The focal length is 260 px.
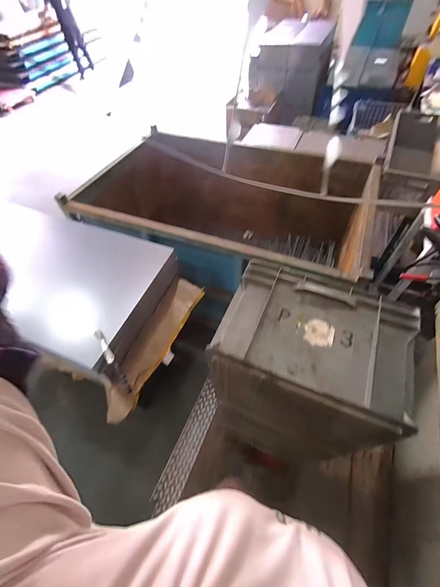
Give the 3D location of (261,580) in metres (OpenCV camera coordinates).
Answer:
(0.034, 0.230, 0.210)

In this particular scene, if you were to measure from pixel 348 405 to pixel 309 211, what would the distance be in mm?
1894

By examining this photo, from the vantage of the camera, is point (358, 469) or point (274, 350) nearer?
point (274, 350)

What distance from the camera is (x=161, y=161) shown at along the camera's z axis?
204.0 cm

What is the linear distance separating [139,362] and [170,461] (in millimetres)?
563

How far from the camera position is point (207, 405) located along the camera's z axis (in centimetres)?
91.6

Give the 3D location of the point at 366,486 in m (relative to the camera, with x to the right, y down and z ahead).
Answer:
(0.649, 0.854, 1.163)

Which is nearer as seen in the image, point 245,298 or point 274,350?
point 274,350

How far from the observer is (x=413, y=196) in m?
1.547

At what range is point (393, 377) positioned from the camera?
49.1 centimetres

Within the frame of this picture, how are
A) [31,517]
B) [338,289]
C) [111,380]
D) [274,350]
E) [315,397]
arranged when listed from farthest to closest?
[111,380] > [338,289] > [274,350] > [315,397] > [31,517]

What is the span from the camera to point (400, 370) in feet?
1.642

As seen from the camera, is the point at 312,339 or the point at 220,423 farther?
the point at 220,423

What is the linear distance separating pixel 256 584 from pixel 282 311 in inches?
17.47

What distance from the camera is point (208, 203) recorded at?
230.5 cm

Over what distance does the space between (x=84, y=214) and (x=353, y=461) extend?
1.957 meters

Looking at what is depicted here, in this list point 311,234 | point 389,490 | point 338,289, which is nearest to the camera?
point 338,289

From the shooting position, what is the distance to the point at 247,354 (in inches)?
20.69

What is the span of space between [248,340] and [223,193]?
1970 millimetres

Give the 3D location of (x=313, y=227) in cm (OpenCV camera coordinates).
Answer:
(76.3, -53.8, 213.3)

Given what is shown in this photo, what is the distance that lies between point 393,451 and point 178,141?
93.88 inches

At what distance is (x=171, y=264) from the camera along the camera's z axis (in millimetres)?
1247

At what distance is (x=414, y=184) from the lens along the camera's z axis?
4.960ft
